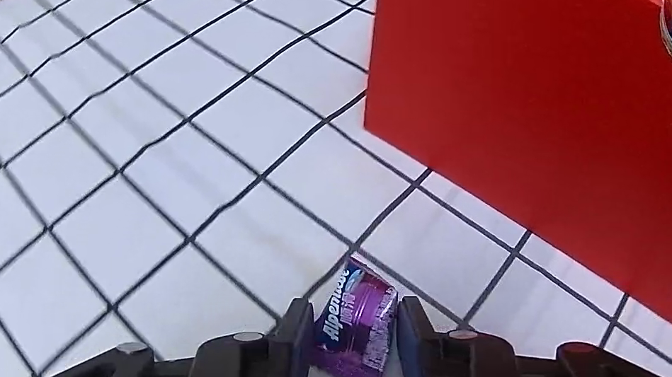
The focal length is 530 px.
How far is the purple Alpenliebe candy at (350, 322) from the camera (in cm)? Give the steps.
Real size ≈ 1.9 cm
Edge pixels: (324, 308), (388, 342)
Size in pixels = sqrt((388 - 324)^2 + (342 - 308)^2) = 72 px
Distance = focal length * real size / size in pixels = 530 * 1.9 / 72 = 14.0 cm
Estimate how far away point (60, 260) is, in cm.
16.9
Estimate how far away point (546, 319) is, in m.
0.169
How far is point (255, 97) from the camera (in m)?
0.221
